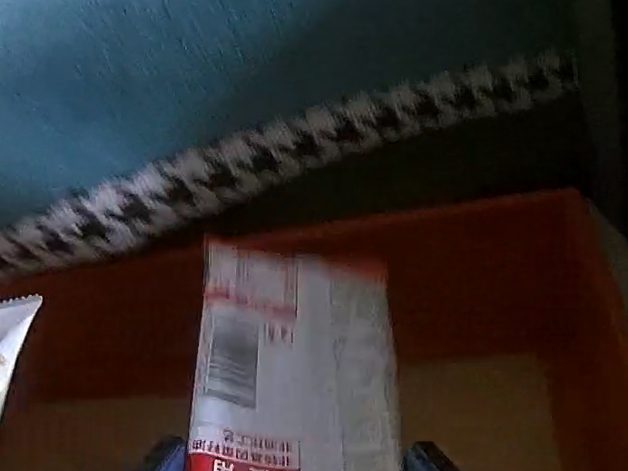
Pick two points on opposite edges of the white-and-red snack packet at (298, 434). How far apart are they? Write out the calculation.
True size ≈ 4.4 cm
Edges: (189, 424), (402, 445)
Size in the image = √((402 − 189)² + (445 − 424)²) = 214 px
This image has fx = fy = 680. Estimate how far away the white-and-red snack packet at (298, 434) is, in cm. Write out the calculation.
Distance = focal length × true size / size in the image = 680 × 4.4 / 214 = 14.0 cm
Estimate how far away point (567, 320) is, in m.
0.233
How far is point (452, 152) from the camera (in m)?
0.275
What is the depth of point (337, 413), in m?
0.144
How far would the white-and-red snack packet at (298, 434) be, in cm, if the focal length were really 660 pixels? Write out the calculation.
Distance = focal length × true size / size in the image = 660 × 4.4 / 214 = 13.6 cm
